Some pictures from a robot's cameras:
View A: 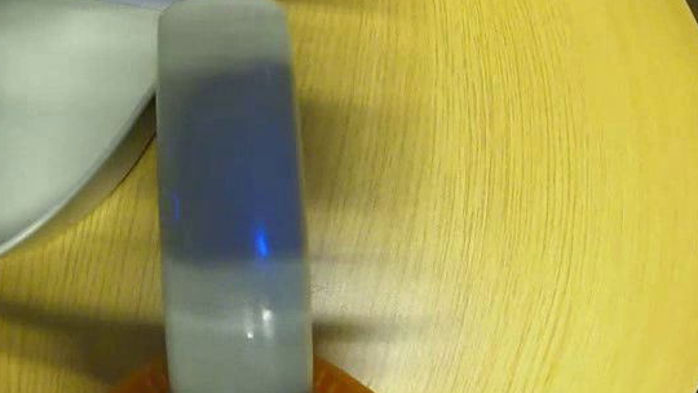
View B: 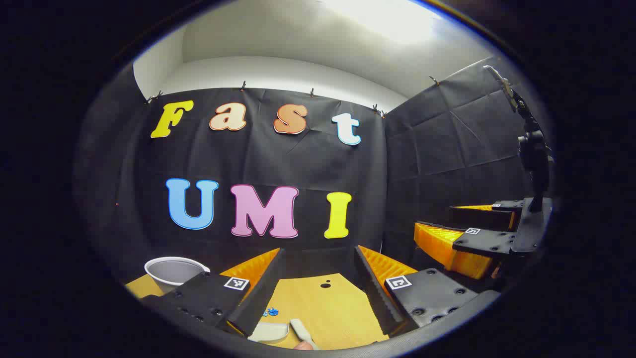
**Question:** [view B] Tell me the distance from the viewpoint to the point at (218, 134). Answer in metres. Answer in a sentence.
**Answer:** From the lens, the point at (218, 134) is about 0.777 m away.

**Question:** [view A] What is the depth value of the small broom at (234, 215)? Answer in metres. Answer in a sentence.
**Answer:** The photo places the small broom at (234, 215) at a depth of 0.097 m.

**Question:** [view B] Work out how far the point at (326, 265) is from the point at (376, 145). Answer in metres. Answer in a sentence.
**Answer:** The point at (326, 265) and the point at (376, 145) sit about 1.000 m from each other.

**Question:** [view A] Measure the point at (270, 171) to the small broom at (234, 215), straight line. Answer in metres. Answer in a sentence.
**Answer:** The 3D distance between the point at (270, 171) and the small broom at (234, 215) comes to 0.015 m.

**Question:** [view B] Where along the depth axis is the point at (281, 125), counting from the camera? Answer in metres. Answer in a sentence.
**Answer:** The distance from the camera to the point at (281, 125) comes out to 0.917 m.

